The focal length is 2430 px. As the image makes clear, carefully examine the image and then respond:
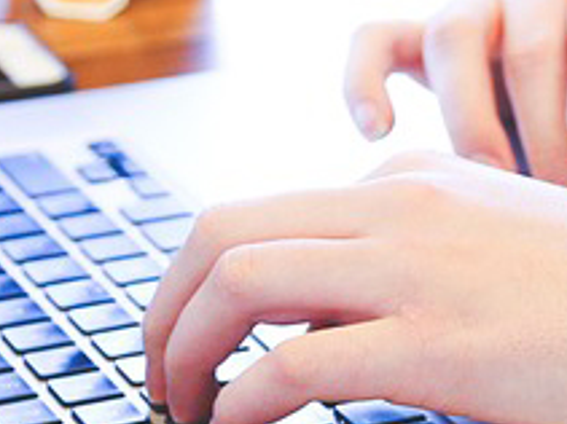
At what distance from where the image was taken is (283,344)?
0.67m

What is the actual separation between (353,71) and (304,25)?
16 centimetres

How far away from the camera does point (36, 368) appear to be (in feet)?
2.48

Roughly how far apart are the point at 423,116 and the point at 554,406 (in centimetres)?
32

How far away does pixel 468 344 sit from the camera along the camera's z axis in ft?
2.20

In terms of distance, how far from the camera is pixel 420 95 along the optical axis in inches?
38.7

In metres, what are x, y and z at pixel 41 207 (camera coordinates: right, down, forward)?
(-0.09, 0.00, 0.90)

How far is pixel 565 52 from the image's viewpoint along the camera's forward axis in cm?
90

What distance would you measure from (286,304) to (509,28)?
26 cm

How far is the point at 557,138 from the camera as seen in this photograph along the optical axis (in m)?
0.88

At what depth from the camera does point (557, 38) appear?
901mm

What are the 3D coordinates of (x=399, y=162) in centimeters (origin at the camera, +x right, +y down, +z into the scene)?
(4, -2, 77)

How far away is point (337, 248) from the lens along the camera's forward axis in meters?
0.70

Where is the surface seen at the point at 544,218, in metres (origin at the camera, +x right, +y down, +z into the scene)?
(0.07, 0.00, 0.70)

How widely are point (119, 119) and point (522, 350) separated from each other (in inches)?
13.7

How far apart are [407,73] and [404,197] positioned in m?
0.26

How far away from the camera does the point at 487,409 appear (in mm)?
673
